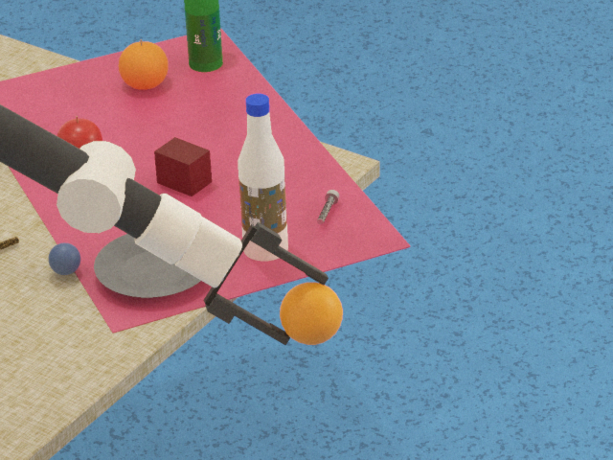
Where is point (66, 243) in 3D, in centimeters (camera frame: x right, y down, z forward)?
(-31.5, 1.8, 284.3)

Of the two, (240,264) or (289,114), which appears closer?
(240,264)

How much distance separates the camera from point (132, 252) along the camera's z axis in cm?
288.3

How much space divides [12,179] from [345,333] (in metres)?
0.981

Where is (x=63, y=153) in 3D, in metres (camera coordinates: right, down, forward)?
(-0.276, -0.086, 2.461)

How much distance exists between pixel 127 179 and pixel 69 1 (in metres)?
2.518

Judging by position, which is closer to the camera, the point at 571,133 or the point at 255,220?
the point at 255,220

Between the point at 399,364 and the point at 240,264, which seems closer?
the point at 240,264

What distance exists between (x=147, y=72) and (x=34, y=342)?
1.985 ft

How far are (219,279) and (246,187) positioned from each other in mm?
318

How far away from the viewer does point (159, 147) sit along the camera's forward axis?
311.1 cm

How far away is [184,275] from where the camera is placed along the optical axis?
2840 mm

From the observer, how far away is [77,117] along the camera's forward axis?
3053 mm

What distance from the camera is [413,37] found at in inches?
186.74

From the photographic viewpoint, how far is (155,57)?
3208mm

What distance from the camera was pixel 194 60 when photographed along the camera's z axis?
10.748 feet

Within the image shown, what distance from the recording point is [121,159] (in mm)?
2491
